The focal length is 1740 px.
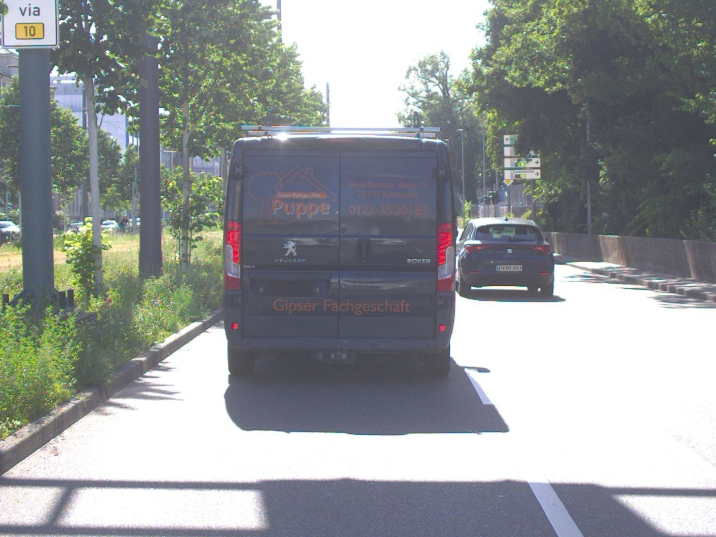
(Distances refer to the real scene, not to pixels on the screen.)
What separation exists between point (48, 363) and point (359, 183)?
355 cm

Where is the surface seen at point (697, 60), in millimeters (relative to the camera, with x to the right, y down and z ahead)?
(8449, -5159, 43176)

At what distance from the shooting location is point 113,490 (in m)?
9.40

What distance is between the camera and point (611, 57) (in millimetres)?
55050

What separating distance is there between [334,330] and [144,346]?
2883 mm

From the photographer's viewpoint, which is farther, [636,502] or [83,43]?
[83,43]

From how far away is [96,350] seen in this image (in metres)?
13.8

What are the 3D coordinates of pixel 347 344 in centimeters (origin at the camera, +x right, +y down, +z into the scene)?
(-9, 63, 1443)

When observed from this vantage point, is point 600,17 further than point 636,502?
Yes

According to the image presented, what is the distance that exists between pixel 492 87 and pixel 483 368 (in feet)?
178

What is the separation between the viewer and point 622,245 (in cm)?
5172

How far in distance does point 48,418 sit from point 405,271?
13.1 feet

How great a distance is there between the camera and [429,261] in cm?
1426

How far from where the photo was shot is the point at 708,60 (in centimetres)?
4326

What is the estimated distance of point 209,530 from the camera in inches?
326

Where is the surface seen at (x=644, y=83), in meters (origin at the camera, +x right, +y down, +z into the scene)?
(8.26, -5.28, 49.93)

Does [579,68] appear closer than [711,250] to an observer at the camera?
No

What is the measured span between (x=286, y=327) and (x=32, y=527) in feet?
20.7

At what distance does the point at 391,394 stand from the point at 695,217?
106 ft

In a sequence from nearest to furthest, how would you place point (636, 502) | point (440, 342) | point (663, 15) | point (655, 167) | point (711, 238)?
point (636, 502)
point (440, 342)
point (711, 238)
point (663, 15)
point (655, 167)

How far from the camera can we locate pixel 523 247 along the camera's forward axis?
30.7 meters

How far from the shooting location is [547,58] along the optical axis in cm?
5229

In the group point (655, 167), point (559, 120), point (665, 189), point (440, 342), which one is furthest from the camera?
point (559, 120)
